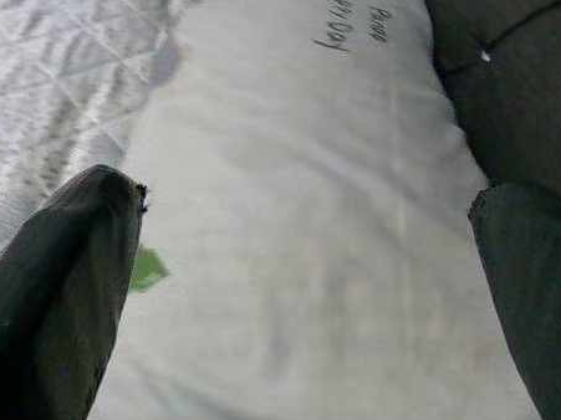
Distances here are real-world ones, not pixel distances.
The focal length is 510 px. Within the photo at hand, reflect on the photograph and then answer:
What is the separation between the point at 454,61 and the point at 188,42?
0.262m

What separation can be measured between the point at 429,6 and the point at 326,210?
1.196 feet

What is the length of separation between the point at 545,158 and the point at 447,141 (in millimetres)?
69

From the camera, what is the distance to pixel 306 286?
295 millimetres

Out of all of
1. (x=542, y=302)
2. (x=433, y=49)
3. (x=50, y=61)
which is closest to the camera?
(x=542, y=302)

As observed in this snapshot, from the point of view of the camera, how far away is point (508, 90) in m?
0.406

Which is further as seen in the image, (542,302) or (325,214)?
(325,214)

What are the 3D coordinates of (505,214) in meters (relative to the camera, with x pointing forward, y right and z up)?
(0.092, 0.040, -0.001)

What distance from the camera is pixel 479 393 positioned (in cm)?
26.5

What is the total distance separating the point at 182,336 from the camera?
293mm

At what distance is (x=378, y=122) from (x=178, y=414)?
23.5cm

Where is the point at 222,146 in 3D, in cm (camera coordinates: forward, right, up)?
(36.0, -4.2, 4.5)

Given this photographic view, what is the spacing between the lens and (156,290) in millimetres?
312

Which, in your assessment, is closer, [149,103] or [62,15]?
[149,103]

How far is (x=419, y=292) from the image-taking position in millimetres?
295

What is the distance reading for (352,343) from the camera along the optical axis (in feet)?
0.915

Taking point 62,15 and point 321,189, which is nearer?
point 321,189

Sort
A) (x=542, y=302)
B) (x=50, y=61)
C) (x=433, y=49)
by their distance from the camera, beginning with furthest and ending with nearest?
(x=50, y=61) → (x=433, y=49) → (x=542, y=302)

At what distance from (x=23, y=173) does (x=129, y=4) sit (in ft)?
1.219

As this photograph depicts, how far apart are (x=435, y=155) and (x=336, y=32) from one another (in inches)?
6.13

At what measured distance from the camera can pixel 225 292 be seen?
0.299m

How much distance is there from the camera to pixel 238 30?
463 mm

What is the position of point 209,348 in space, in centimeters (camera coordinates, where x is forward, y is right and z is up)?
(28.6, -3.9, -7.6)
